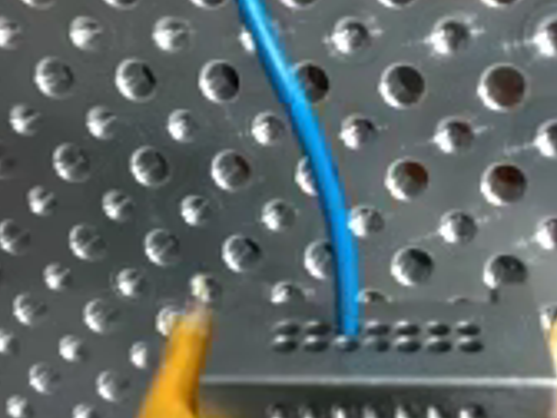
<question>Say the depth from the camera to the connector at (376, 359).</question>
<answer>Depth: 11.5 cm.</answer>
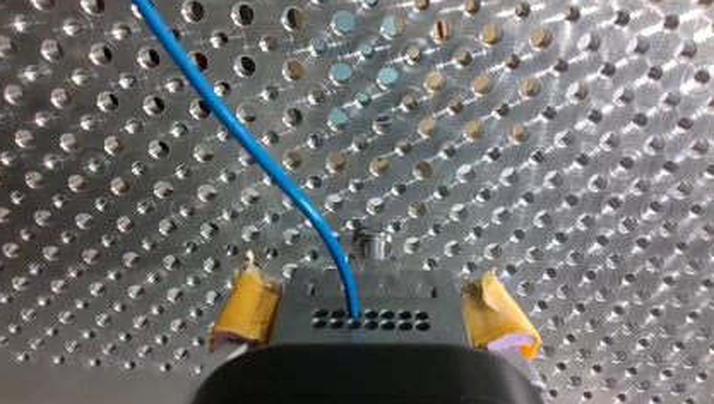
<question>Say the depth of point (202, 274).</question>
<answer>Depth: 26.5 cm.</answer>
